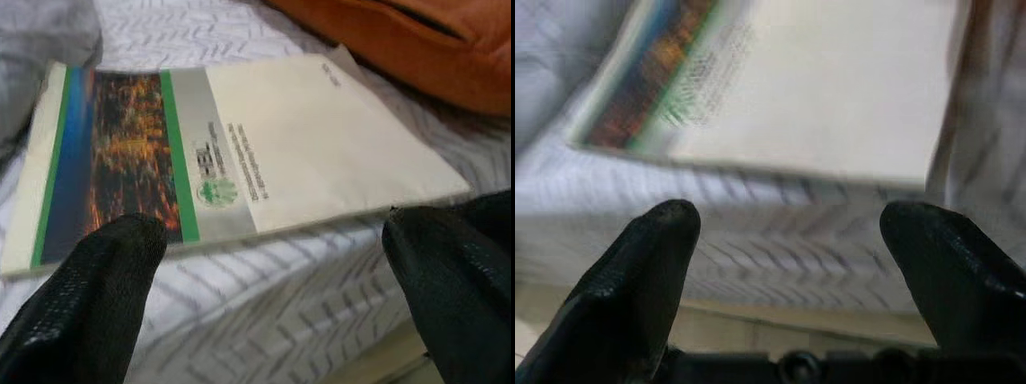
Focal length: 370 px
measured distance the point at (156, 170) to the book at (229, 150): 5.4cm.
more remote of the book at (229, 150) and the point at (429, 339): The book at (229, 150).
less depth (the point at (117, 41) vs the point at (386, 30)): The point at (386, 30).
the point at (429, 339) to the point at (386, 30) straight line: 26.9cm.
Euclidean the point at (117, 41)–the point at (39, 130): 20.9cm.
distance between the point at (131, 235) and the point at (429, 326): 7.0cm.
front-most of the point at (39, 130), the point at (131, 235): The point at (131, 235).
